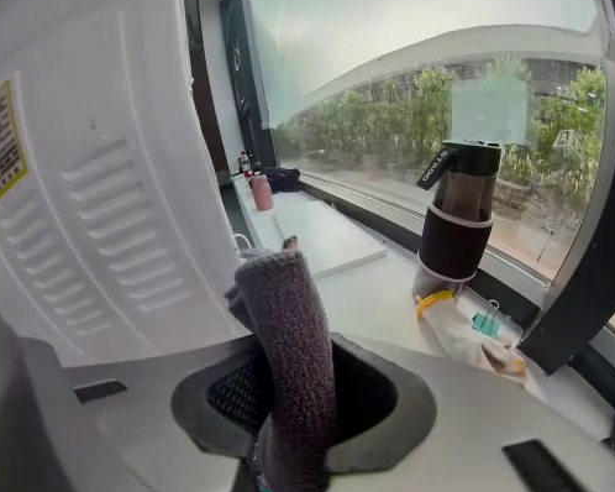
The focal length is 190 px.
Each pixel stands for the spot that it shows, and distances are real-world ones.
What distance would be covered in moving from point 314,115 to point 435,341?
0.93 meters

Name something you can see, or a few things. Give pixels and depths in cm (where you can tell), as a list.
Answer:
- flask (460,223): 19.0 cm
- water dispenser (94,178)
- dark grey cloth (280,303): 7.2 cm

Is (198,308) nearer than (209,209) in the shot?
No

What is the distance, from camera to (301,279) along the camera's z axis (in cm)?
7.4

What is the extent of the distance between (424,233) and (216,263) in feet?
0.89

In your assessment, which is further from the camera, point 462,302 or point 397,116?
point 397,116

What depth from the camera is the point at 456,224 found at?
19.4cm

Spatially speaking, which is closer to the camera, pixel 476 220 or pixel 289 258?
pixel 289 258

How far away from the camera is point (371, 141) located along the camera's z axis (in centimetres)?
55.3

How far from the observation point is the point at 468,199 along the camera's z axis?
178 millimetres

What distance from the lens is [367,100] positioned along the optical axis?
1.561 ft

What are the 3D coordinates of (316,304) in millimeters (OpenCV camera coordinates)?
(4, 24, 74)

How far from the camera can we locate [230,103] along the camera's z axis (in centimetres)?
177.1

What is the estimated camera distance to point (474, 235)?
18.7 centimetres

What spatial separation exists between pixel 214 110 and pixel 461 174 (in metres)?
2.52

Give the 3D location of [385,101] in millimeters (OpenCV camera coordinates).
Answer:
(217, -397, 420)

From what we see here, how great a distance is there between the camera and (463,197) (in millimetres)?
180

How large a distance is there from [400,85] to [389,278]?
1.510ft
